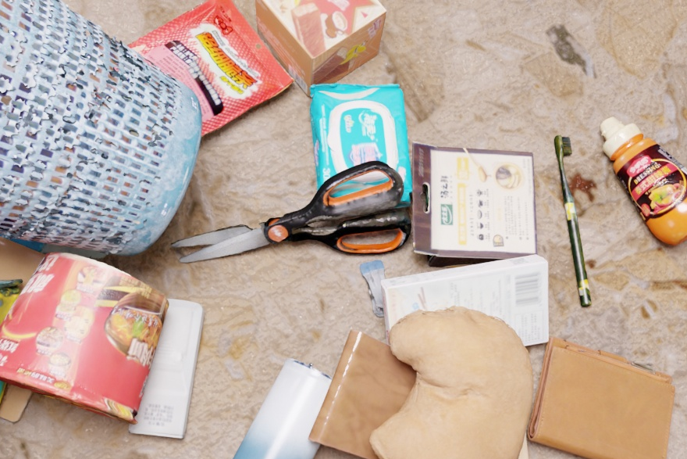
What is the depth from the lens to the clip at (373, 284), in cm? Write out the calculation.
Opposite edges: (367, 261), (383, 316)
True span across the line of sight ~ 5.5 cm
Apparent span = sqrt((383 - 367)**2 + (316 - 261)**2) = 57 px
Focal length ~ 720 px
Distance = focal length * true span / apparent span = 720 * 5.5 / 57 = 69.5 cm
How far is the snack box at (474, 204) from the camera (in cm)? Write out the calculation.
Opposite edges: (412, 204), (535, 204)
True span across the line of sight ~ 12.2 cm
Apparent span = 535 - 412 = 123 px
Distance = focal length * true span / apparent span = 720 * 12.2 / 123 = 71.4 cm
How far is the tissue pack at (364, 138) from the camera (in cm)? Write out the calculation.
Opposite edges: (399, 86), (400, 206)
True span across the line of sight ~ 11.9 cm
Apparent span = sqrt((400 - 399)**2 + (206 - 86)**2) = 120 px
Distance = focal length * true span / apparent span = 720 * 11.9 / 120 = 71.4 cm
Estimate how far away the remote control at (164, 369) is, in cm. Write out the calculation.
Opposite edges: (186, 300), (156, 436)
True span across the line of sight ~ 12.7 cm
Apparent span = sqrt((186 - 156)**2 + (436 - 300)**2) = 139 px
Distance = focal length * true span / apparent span = 720 * 12.7 / 139 = 65.8 cm
